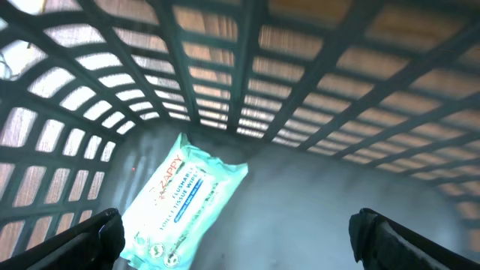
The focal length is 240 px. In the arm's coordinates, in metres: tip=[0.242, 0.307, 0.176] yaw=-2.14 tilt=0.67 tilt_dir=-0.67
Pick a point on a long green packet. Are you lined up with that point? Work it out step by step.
Long green packet: at (172, 213)
Spot straight below the gripper: (227, 202)
Gap right in the image ≈ -0.048 m
Gap up in the image ≈ -0.010 m
Image right, in the arm's axes = (cos(yaw), sin(yaw)) = (cos(-2.14), sin(-2.14)) = (-0.539, -0.842)
Image up, in the arm's axes = (-sin(yaw), cos(yaw)) = (0.842, -0.539)
Move = gap right × image right + gap up × image up = -0.048 × (-0.539, -0.842) + (-0.010) × (0.842, -0.539) = (0.017, 0.046) m
Goal = tip + move = (0.242, 0.307) + (0.017, 0.046) = (0.259, 0.353) m
Length of the move = √(0.017² + 0.046²) = 0.049 m
Lined up (within 0.02 m)? 0.049 ≥ 0.02, so no
